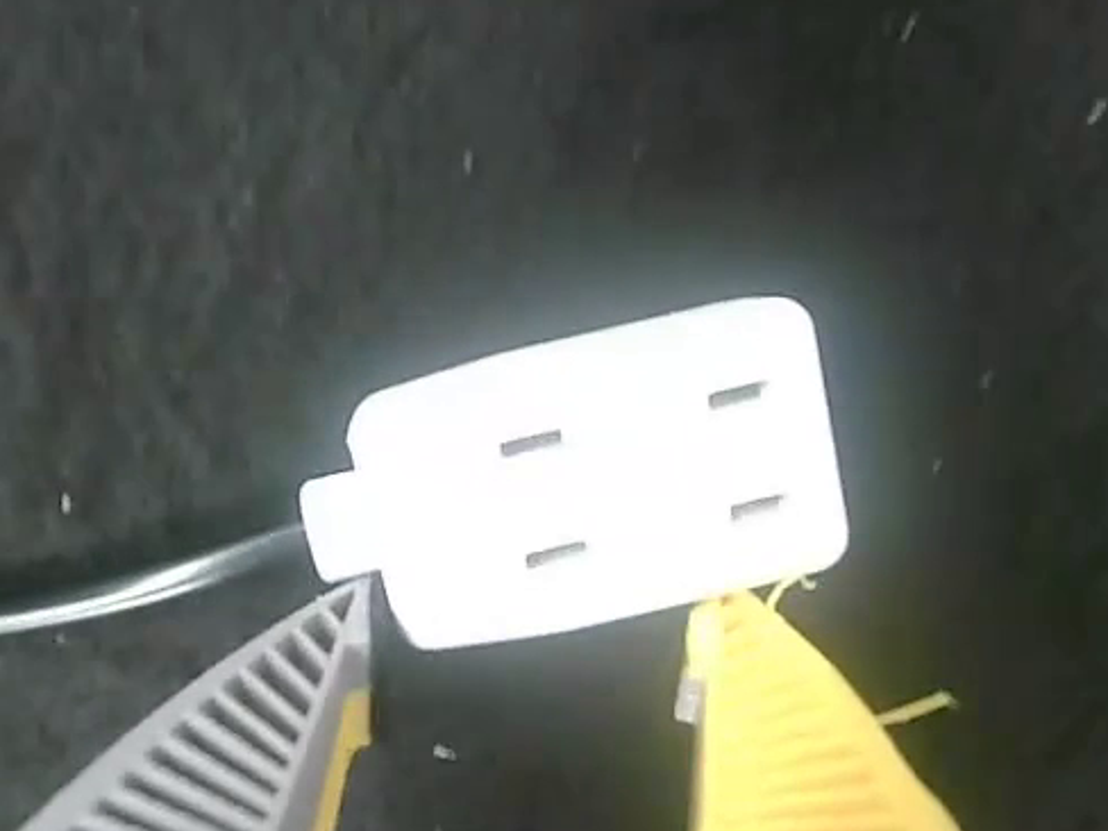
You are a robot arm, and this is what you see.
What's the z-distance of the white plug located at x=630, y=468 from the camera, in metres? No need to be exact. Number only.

0.11

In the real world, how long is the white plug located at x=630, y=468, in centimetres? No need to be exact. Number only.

6

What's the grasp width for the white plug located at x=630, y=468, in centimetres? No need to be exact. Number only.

3

